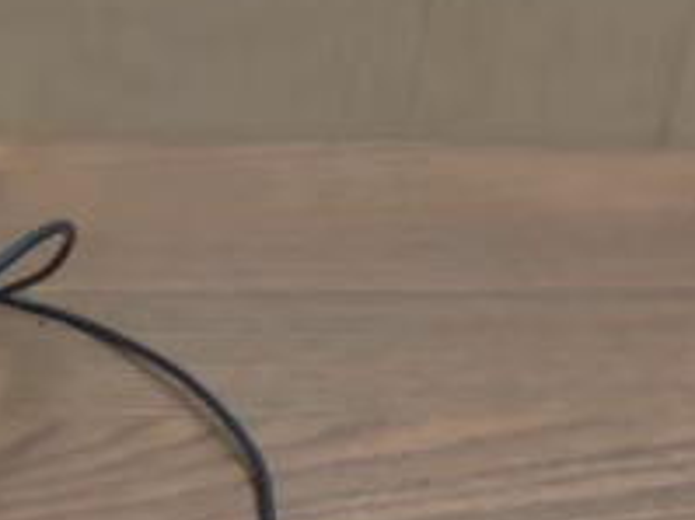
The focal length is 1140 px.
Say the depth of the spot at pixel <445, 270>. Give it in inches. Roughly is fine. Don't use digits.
twenty inches
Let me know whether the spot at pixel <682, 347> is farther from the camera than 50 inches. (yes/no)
no
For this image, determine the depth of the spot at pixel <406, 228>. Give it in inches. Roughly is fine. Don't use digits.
twenty-two inches
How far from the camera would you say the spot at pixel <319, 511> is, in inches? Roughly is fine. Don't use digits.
fourteen inches
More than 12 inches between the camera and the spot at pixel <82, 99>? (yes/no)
yes
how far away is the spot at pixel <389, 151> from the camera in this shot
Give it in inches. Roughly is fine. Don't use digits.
twenty-five inches
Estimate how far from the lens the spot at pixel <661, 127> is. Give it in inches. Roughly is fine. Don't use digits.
twenty-six inches
